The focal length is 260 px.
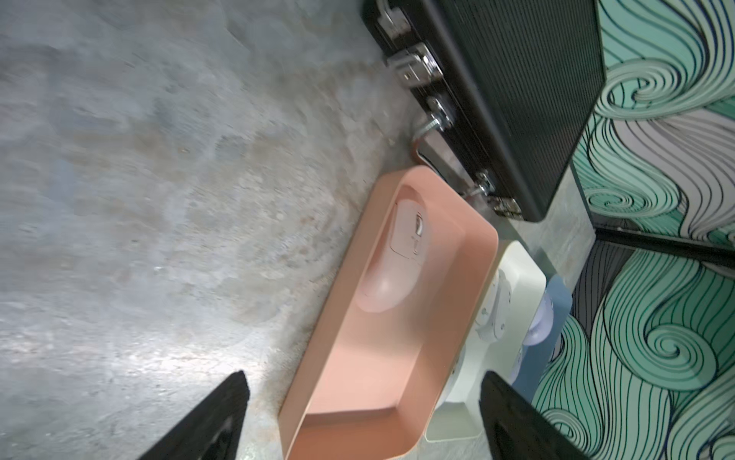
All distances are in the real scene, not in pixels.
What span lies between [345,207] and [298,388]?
0.155 meters

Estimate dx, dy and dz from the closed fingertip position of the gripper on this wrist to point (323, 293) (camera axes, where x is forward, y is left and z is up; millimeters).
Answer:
(142, 36, 0)

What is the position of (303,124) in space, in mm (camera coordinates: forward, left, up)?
(194, 45, 78)

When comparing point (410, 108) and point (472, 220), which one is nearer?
point (410, 108)

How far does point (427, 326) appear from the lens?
1.112ft

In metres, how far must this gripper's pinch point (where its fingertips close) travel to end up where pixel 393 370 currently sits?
0.251

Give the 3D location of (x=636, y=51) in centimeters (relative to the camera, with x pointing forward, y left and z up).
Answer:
(32.3, -34.3, 21.5)

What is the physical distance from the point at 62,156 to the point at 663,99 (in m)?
0.631

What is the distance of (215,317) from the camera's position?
0.621 ft

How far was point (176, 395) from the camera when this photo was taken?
0.611ft

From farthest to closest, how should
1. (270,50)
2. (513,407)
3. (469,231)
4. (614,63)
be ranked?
(614,63)
(469,231)
(270,50)
(513,407)

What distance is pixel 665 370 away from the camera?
56.7 cm

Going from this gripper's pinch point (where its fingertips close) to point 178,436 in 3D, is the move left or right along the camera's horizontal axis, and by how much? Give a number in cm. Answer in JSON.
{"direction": "left", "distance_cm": 4.7}

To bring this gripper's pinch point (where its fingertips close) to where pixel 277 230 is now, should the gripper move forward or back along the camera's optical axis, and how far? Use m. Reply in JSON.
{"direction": "forward", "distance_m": 0.106}

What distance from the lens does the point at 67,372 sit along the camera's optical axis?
0.492 feet

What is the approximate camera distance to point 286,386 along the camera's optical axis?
23.7cm

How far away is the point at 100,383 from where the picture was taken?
16.0 centimetres

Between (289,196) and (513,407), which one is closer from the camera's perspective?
(513,407)

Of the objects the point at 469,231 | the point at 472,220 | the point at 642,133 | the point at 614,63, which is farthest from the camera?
the point at 642,133

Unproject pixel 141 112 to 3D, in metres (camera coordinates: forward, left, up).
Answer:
(0.143, 0.124, 0.064)

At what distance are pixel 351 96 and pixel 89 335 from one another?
22.9 cm

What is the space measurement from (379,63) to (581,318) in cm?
81.7

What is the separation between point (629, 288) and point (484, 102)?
0.753m

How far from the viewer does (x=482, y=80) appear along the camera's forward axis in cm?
20.0

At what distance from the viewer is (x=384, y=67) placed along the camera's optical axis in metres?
0.220

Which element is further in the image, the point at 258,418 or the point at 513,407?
the point at 258,418

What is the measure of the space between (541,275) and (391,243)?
332 millimetres
